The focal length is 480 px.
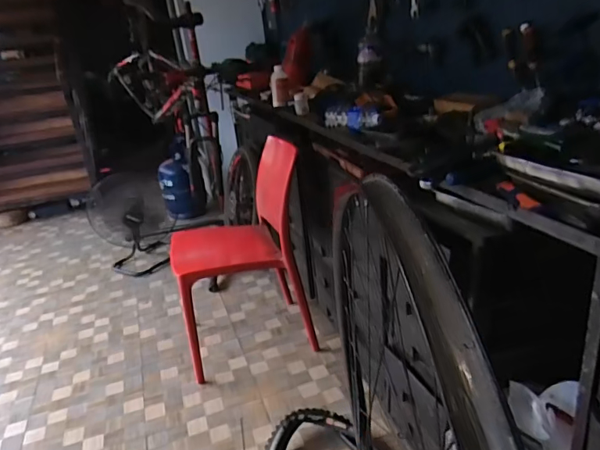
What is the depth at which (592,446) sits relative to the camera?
2.463ft

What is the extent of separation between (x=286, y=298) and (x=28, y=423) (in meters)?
1.143

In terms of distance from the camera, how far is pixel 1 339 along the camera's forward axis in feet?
7.278

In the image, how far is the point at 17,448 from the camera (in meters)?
1.610

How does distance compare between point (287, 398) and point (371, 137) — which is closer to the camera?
point (371, 137)

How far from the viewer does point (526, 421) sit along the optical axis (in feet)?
3.564

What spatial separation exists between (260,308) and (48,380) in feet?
3.034

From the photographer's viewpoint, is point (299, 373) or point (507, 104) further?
point (299, 373)

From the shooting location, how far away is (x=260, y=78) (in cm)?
240.4

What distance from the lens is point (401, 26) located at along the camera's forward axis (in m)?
1.727

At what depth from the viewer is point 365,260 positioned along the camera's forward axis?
1.487 metres

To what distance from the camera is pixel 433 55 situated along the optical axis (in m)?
1.595

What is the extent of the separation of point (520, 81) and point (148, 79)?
204.8 centimetres

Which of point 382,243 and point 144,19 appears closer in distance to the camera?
point 382,243

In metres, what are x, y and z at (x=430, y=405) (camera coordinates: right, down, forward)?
(0.341, 0.472, 1.252)

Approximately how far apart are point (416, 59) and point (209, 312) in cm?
143.2

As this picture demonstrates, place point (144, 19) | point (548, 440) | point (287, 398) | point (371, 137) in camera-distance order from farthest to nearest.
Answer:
1. point (144, 19)
2. point (287, 398)
3. point (371, 137)
4. point (548, 440)

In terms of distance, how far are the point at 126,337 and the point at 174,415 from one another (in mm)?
617

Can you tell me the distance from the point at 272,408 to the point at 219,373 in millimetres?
299

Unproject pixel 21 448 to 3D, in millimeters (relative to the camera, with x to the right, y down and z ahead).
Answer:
(-934, 748, 1609)

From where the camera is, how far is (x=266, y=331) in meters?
2.095

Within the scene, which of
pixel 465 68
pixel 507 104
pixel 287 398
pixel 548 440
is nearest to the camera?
pixel 548 440

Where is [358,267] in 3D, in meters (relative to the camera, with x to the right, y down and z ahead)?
(0.189, 0.137, 1.539)
